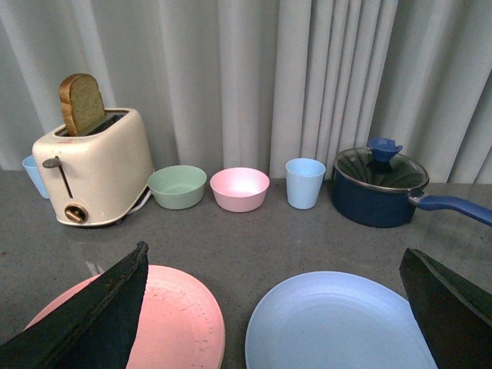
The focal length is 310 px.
In the gripper's forward direction, the gap from the tips to the light blue plate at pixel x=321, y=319 measures 17.7 cm.
Per the wrist feed, pointing the jaws at the light blue plate needs a move down.
To center on the light blue plate, the arm must translate right.
